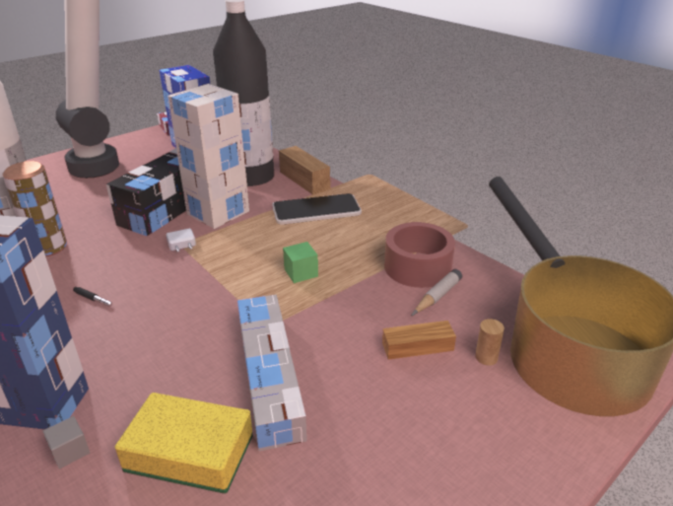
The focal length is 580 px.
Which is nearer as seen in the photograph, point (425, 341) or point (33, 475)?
point (33, 475)

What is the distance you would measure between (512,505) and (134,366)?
437 millimetres

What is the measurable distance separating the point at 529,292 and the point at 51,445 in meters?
0.539

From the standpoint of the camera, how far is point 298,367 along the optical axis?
0.684m

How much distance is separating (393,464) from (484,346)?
0.179 metres

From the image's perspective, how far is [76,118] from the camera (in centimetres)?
102.8

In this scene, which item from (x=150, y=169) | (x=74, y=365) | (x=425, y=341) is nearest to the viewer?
(x=74, y=365)

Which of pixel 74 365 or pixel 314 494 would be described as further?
pixel 74 365

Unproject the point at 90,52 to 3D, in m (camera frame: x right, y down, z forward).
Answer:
(-0.422, -0.344, 1.004)

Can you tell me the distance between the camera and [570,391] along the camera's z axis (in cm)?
61.2

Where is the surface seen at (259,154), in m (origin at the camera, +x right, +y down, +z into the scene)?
(-0.136, -0.176, 1.035)

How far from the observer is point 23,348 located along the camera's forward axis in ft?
1.799

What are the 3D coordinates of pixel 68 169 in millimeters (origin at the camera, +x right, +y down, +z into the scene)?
(-497, -156, 1094)

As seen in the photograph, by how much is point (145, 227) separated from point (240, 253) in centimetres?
16.2

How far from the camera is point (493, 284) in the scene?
0.813m

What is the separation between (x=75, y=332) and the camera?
737 millimetres

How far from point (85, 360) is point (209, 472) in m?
0.252

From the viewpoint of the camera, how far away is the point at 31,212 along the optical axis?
0.831 meters

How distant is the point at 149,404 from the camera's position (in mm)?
591

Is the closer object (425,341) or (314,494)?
(314,494)

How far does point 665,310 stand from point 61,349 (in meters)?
0.652

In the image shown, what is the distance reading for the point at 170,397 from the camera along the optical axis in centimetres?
59.8

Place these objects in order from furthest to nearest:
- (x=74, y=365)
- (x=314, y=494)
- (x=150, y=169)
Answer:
(x=150, y=169) → (x=74, y=365) → (x=314, y=494)
